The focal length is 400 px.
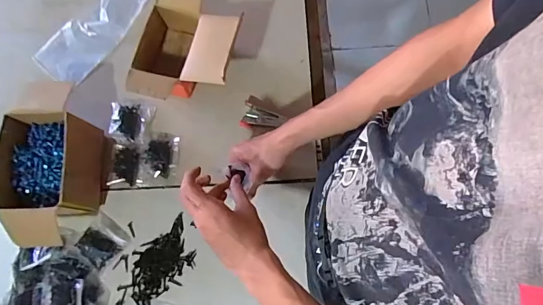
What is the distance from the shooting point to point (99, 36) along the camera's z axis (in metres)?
0.733

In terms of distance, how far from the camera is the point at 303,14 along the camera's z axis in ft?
2.420

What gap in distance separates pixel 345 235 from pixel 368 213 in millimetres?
42

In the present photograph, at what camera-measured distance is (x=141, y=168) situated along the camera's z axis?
66.1cm

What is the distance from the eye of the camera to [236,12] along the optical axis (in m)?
0.729

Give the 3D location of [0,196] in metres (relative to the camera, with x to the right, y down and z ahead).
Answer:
(-0.384, 0.063, 0.565)

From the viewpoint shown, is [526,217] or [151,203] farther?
[151,203]

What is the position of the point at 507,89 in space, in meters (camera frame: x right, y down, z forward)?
(0.142, -0.038, 0.239)

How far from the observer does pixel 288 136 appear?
53.1cm

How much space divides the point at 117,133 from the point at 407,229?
1.730ft

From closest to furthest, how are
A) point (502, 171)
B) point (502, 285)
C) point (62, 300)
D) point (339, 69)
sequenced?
1. point (502, 285)
2. point (502, 171)
3. point (62, 300)
4. point (339, 69)

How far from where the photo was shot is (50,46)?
28.39 inches

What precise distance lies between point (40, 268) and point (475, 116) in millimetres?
643

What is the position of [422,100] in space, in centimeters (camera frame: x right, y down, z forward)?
(13.1, -4.5, 34.7)

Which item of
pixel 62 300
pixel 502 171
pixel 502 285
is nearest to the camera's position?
pixel 502 285

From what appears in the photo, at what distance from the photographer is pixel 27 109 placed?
2.008 ft

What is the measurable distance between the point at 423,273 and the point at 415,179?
0.068 meters

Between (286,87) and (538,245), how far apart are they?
53.6cm

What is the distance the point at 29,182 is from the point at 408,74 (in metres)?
0.557

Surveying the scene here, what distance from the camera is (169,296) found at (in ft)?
2.023

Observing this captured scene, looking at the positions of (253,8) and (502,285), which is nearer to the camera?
(502,285)

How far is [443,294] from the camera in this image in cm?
26.6

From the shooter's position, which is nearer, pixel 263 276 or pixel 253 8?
pixel 263 276
